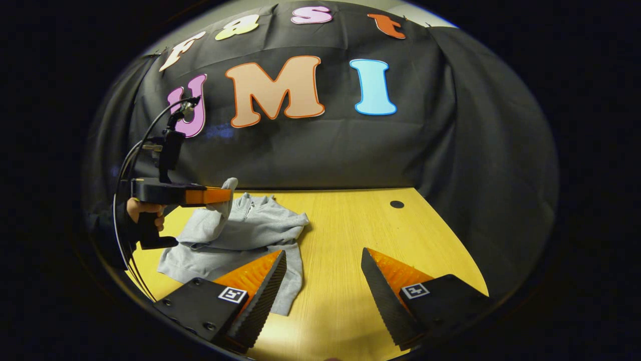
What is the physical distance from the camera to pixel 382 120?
0.56m

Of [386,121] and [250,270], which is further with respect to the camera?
[386,121]

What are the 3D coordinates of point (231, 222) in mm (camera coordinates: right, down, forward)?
(-287, 138, 446)

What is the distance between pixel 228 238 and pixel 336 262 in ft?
0.98

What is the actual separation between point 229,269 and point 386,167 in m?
0.68

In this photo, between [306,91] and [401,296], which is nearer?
[401,296]

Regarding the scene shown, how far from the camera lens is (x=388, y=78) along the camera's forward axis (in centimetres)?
48.4

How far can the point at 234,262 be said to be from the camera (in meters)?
0.32

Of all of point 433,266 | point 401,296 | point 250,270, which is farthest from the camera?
point 433,266

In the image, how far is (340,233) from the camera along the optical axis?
0.44 meters

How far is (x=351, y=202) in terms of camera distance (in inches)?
23.20

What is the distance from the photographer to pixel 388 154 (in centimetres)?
61.3

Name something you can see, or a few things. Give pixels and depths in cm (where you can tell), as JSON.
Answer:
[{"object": "yellow wooden table", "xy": [350, 235], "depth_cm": 42.6}, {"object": "sleeve", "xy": [213, 222]}, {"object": "grey zip-neck sweatshirt", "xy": [250, 235], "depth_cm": 38.8}]

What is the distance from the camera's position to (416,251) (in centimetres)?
33.4

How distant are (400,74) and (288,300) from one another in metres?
0.92

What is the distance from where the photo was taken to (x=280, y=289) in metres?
0.25

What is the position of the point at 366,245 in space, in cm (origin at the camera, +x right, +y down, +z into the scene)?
(12.0, 18.2, 38.4)

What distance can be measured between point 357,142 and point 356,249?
1.446ft
